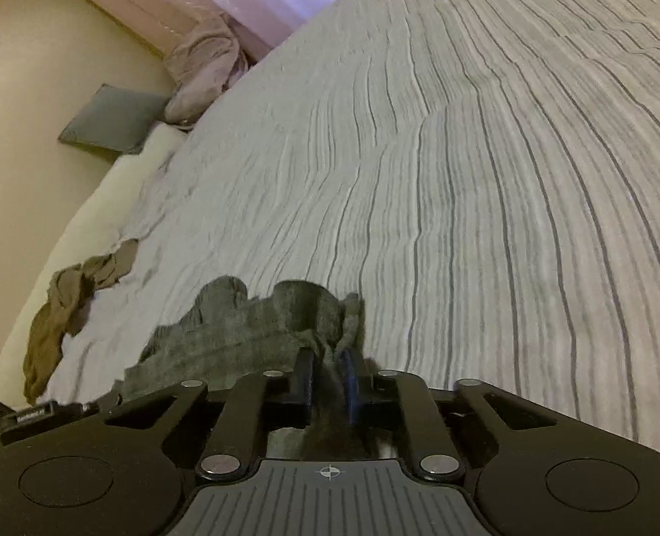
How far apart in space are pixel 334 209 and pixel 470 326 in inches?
6.52

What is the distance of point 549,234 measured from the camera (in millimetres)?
141

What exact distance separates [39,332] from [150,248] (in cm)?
37.7

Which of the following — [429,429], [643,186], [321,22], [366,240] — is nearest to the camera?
[429,429]

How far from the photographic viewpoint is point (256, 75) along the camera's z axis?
1.07m

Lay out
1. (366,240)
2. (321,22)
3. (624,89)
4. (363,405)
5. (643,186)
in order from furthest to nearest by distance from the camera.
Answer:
(321,22) → (366,240) → (624,89) → (643,186) → (363,405)

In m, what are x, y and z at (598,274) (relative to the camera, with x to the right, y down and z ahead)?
(0.101, 0.002, 0.113)

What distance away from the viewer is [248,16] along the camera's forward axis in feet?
4.76

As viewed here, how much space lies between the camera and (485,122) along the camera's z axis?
0.696 feet

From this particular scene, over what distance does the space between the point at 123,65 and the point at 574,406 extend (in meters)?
2.14

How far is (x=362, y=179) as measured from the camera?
283mm

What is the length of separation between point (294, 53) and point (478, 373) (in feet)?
3.06

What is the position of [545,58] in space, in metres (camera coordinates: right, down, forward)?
(0.149, -0.146, 0.196)

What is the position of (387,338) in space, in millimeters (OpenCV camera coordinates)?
(28, 34, 176)

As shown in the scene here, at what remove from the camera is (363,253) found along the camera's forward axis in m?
0.23

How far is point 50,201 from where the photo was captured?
3.856 ft

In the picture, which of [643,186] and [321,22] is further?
[321,22]

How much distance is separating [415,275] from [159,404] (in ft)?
0.46

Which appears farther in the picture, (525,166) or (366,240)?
(366,240)

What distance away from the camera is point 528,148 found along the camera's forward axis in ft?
0.57

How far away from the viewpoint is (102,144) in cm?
127.0

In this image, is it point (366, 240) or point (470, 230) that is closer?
point (470, 230)

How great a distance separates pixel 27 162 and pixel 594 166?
1.73 meters
